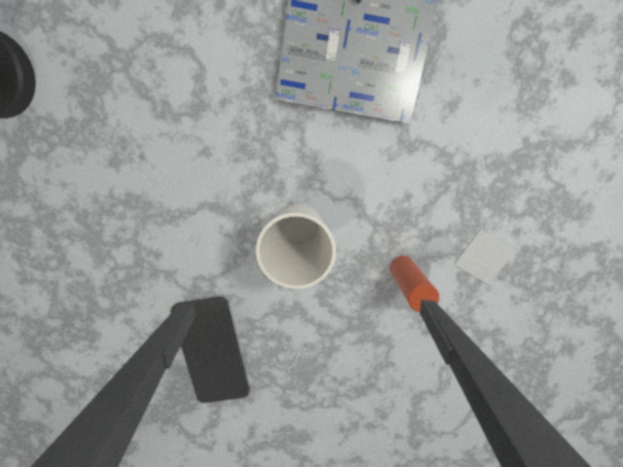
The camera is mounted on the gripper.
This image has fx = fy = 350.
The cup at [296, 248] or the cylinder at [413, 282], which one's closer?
the cylinder

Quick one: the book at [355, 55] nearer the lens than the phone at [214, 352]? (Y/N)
Y

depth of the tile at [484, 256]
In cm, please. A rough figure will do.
42 cm

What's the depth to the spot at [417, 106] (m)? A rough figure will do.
0.37 m

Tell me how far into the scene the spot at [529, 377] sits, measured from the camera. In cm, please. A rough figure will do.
47 cm

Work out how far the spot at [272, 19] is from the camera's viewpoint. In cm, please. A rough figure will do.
35 cm

